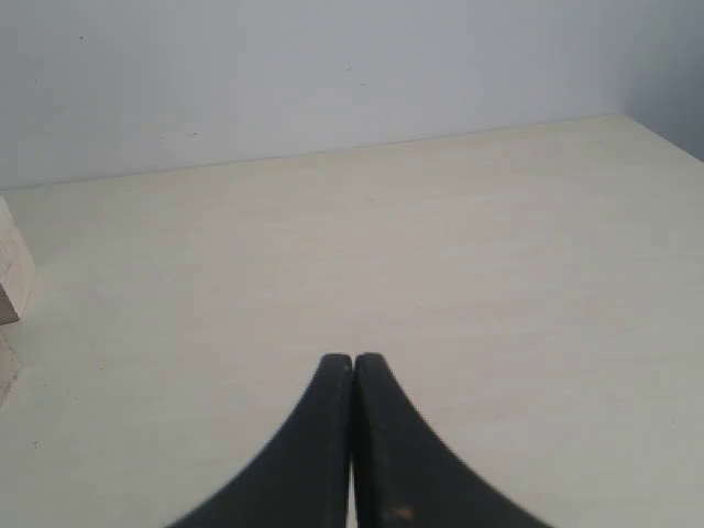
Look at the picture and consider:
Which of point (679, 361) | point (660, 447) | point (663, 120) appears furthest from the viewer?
point (663, 120)

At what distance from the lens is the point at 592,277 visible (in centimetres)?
41.7

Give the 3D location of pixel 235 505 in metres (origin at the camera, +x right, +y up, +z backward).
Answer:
(-0.014, -0.031, -0.065)

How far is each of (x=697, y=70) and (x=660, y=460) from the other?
1.784ft

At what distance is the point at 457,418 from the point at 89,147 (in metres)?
0.53

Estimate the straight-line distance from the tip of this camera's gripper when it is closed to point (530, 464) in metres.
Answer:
0.21

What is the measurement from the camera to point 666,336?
36.0cm

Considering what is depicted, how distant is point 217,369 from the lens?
372 millimetres

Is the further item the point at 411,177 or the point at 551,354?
the point at 411,177

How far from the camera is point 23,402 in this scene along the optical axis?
0.36 metres

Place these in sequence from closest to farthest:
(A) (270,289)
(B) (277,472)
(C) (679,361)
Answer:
(B) (277,472) → (C) (679,361) → (A) (270,289)

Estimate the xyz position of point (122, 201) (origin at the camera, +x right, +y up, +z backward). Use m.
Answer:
(-0.250, 0.042, -0.598)

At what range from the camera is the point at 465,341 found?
0.37 metres

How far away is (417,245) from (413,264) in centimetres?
2.8

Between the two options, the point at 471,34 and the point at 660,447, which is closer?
the point at 660,447

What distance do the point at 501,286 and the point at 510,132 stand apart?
0.31m

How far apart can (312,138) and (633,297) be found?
39.5cm

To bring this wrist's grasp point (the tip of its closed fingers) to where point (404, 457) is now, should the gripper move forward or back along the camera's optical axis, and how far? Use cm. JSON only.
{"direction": "back", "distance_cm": 4.3}

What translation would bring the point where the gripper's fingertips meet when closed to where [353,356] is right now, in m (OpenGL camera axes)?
(0.001, -0.046, -0.248)

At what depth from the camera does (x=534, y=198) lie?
0.52 metres

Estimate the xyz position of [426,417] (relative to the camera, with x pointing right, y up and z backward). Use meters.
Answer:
(0.045, -0.105, -0.322)

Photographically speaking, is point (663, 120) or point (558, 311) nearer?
point (558, 311)

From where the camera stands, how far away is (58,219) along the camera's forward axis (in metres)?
0.58

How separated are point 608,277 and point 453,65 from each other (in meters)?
0.31

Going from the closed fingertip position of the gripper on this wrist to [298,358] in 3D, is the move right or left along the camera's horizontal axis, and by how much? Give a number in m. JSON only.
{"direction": "left", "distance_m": 0.037}

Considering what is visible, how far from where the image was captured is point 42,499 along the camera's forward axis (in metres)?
0.30

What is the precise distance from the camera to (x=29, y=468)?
0.32 meters
